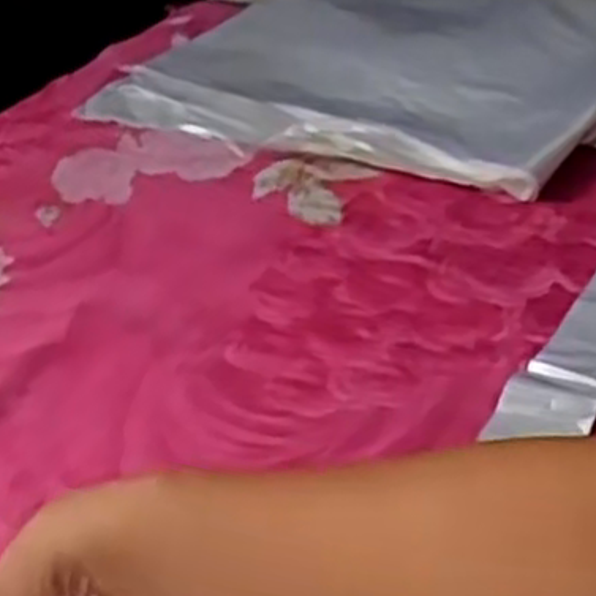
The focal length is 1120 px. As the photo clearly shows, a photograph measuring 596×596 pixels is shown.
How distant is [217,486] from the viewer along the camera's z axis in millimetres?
422

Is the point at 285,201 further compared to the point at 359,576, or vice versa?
the point at 285,201

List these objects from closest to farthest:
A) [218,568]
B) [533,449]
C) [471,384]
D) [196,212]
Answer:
[533,449] < [218,568] < [471,384] < [196,212]

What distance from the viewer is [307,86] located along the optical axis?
3.028ft

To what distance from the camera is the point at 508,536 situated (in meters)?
0.35

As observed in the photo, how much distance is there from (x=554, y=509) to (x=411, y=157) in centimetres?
50.1

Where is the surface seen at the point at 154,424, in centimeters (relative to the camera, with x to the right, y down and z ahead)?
(-8.0, 7.0, 63.9)

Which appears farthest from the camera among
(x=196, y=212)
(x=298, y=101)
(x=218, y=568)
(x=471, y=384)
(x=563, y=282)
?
(x=298, y=101)

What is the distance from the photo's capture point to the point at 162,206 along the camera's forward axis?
0.82 metres

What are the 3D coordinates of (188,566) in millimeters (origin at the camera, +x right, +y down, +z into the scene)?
(-39, 96, 417)

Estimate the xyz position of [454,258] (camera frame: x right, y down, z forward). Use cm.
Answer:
(10.4, -2.6, 74.2)

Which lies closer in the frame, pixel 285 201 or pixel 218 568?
pixel 218 568

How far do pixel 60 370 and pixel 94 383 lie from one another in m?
0.03

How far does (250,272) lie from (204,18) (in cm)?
42.4

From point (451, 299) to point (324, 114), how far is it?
23.7 cm

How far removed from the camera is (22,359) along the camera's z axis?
0.70 metres

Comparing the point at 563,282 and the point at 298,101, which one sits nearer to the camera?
the point at 563,282

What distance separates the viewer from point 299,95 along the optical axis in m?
0.91

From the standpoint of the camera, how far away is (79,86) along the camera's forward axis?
3.244ft

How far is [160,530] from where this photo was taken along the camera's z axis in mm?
421

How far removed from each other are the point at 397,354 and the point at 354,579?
293 millimetres

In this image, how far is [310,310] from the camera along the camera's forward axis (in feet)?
2.34

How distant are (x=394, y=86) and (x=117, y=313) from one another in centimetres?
32.0
